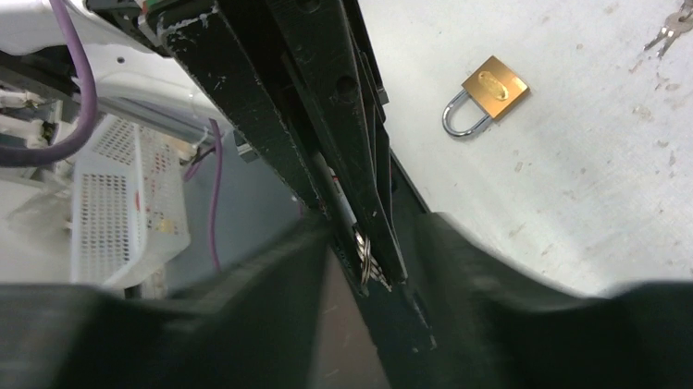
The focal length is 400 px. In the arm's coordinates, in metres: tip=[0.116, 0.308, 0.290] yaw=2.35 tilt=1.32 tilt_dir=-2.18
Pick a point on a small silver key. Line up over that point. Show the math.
Small silver key: pixel (674, 28)
Going straight down, the gripper lands at: (375, 216)
Gap right in the picture ≈ 0.141 m
Gap up in the picture ≈ 0.224 m
Picture right, in the arm's axes = (cos(yaw), sin(yaw)) = (cos(2.35), sin(2.35)) = (-0.703, 0.711)
Picture up, in the arm's axes = (-sin(yaw), cos(yaw)) = (-0.711, -0.703)
Move = gap right × picture right + gap up × picture up = 0.141 × (-0.703, 0.711) + 0.224 × (-0.711, -0.703) = (-0.258, -0.057) m
New position = tip + move = (0.116, 0.308) + (-0.258, -0.057) = (-0.142, 0.251) m
Length of the move = √((-0.258)² + (-0.057)²) = 0.264 m
Lined up to begin with (within 0.02 m)? 0.264 ≥ 0.02, so no
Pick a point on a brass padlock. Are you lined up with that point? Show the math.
Brass padlock: pixel (495, 86)
Going straight down, the gripper lands at: (375, 216)
Gap right in the picture ≈ -0.031 m (measured parallel to the ground, though from here the point appears right of the landing spot)
Gap up in the picture ≈ 0.218 m
Picture right, in the arm's axes = (cos(yaw), sin(yaw)) = (cos(2.35), sin(2.35)) = (-0.703, 0.711)
Picture up, in the arm's axes = (-sin(yaw), cos(yaw)) = (-0.711, -0.703)
Move = gap right × picture right + gap up × picture up = -0.031 × (-0.703, 0.711) + 0.218 × (-0.711, -0.703) = (-0.133, -0.175) m
New position = tip + move = (0.116, 0.308) + (-0.133, -0.175) = (-0.017, 0.133) m
Length of the move = √((-0.133)² + (-0.175)²) = 0.220 m
Lined up (within 0.02 m)? 0.220 ≥ 0.02, so no
